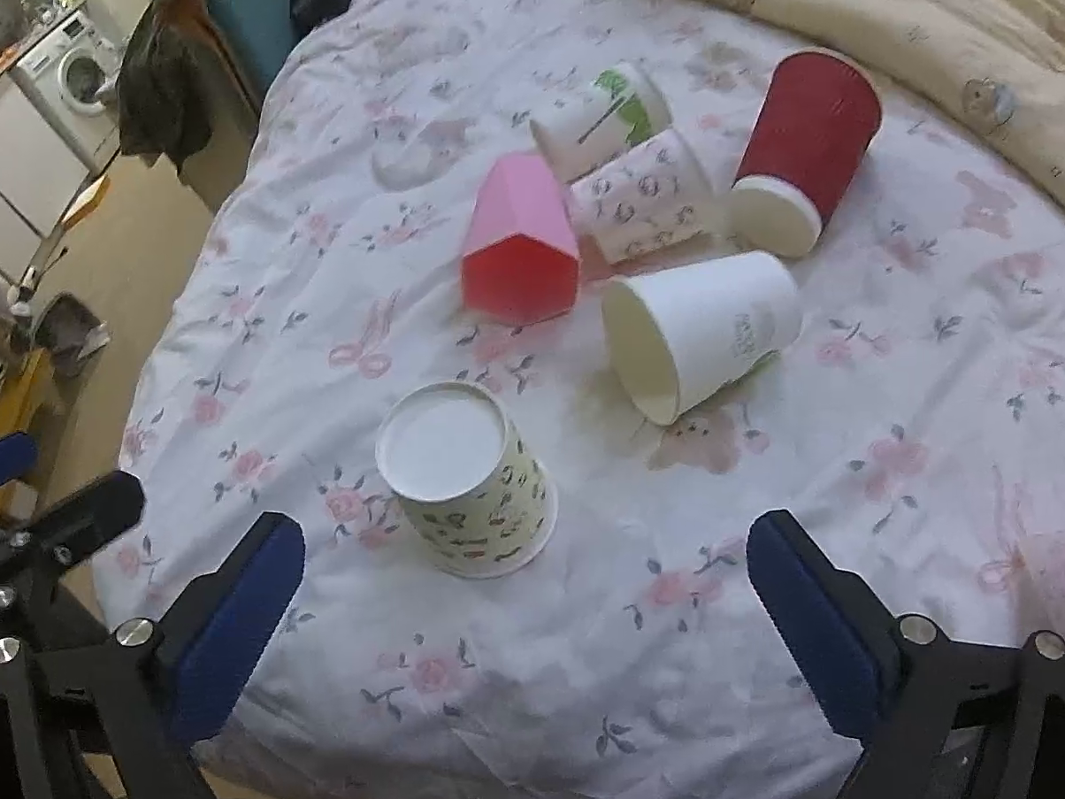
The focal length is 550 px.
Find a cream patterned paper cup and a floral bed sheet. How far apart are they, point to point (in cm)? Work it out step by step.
Cream patterned paper cup: pixel (472, 481), depth ≈ 19.0 cm
Floral bed sheet: pixel (944, 445), depth ≈ 20.6 cm
Difference across the image ≈ 22.4 cm
Depth difference = 20.6 − 19.0 = 1.6 cm
Straight-line distance = √(difference across the image² + depth difference²) = √(22.4² + 1.6²) = 22.5 cm
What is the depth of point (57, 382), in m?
1.191
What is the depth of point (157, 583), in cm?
23.7
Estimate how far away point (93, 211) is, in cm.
179.1
